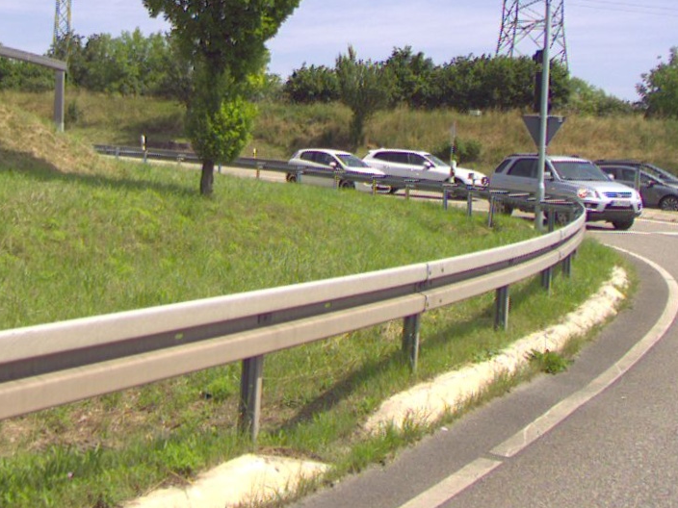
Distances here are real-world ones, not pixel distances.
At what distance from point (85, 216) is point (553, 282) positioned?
5.35 meters

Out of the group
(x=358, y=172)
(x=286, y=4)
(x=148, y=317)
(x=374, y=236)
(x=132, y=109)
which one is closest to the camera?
(x=148, y=317)

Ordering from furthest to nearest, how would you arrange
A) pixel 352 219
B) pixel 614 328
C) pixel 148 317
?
pixel 352 219 → pixel 614 328 → pixel 148 317

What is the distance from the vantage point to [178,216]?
12847 mm

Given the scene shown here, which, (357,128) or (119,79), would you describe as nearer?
(357,128)

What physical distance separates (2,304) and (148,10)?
801cm

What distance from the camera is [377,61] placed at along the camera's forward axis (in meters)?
63.9

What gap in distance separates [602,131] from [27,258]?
57.1 meters

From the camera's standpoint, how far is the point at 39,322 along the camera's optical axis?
7807 millimetres

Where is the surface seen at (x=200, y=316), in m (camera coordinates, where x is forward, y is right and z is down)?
(8.69, -1.25, 0.55)

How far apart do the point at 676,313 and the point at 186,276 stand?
5.08 m

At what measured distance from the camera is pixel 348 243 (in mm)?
14811

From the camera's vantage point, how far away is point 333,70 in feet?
230

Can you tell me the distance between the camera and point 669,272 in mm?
14821

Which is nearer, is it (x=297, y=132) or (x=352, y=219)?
(x=352, y=219)

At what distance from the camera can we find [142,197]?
44.6 feet

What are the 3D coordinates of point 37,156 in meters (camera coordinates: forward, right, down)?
(16.90, -5.50, -1.69)

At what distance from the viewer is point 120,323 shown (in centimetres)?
838

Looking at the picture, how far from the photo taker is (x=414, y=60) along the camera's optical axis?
2704 inches

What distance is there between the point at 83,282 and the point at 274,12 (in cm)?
687

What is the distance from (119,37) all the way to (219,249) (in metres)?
67.3

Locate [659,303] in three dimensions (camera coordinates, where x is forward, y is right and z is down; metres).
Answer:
(11.60, 3.39, 0.49)

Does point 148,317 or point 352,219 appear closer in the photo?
point 148,317
